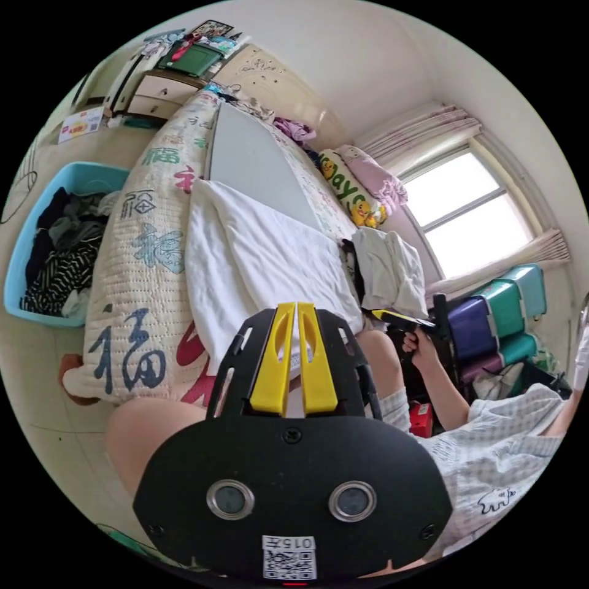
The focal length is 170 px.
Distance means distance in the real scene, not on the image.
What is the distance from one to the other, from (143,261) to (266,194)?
51.8cm

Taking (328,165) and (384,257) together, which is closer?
(384,257)

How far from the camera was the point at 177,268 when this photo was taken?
0.26 metres

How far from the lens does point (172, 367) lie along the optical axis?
207 millimetres

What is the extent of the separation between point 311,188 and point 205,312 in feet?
4.28

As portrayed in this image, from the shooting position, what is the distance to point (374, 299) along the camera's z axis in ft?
2.74

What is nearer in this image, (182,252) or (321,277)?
(182,252)

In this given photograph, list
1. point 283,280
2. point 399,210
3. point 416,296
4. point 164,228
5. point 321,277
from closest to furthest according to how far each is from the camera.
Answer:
point 164,228
point 283,280
point 321,277
point 416,296
point 399,210

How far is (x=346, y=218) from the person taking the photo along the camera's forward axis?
1.67 meters

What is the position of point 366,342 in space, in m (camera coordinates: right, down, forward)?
(0.292, 0.173, 0.670)

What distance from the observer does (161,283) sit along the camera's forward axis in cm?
23.2

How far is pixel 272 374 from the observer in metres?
0.07

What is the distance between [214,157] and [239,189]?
0.19m

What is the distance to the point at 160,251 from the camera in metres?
0.25

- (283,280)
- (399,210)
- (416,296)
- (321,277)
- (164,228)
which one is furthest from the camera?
(399,210)

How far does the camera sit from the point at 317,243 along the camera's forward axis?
0.67 meters

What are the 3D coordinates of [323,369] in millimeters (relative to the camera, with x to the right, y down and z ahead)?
(12, 32, 75)

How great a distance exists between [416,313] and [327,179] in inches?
78.47

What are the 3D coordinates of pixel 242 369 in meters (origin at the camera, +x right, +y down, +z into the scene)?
(-0.025, 0.032, 0.074)

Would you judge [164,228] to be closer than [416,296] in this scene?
Yes

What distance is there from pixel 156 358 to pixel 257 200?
0.54 m

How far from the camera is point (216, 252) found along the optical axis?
1.053ft

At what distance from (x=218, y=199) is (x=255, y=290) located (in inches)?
9.87
